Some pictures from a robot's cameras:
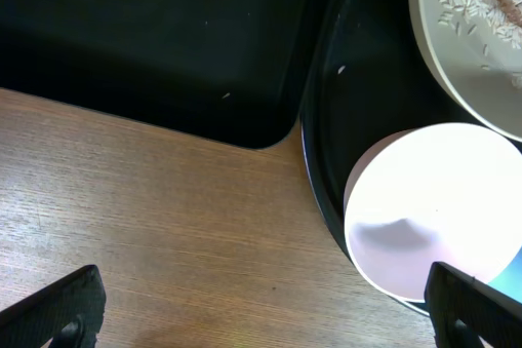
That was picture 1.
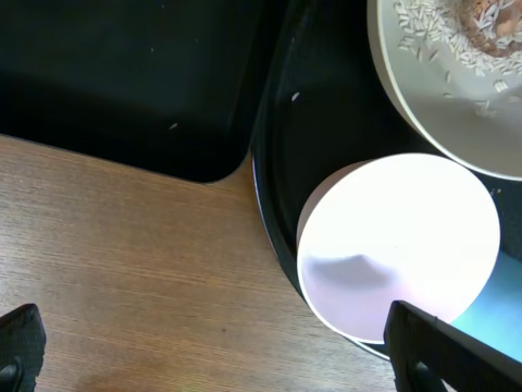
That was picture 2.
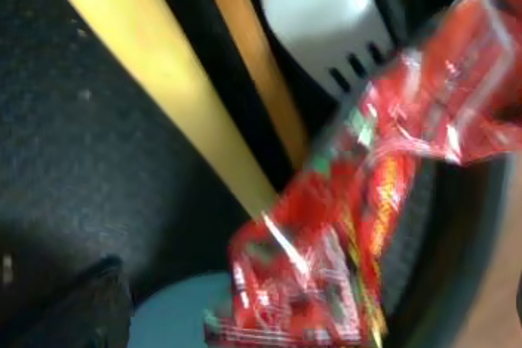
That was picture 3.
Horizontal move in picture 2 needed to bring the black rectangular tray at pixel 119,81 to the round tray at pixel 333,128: right.
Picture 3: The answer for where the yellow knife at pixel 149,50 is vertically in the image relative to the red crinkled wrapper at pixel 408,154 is up.
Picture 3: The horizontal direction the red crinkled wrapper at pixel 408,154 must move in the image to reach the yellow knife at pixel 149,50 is left.
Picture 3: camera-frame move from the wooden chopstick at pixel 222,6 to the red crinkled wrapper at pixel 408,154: 4.6 cm to the right, 3.7 cm down and 0.3 cm back
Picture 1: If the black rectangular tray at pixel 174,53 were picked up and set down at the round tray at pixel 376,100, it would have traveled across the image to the right.
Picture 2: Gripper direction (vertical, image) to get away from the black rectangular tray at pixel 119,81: down.
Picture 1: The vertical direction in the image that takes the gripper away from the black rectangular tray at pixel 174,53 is down.
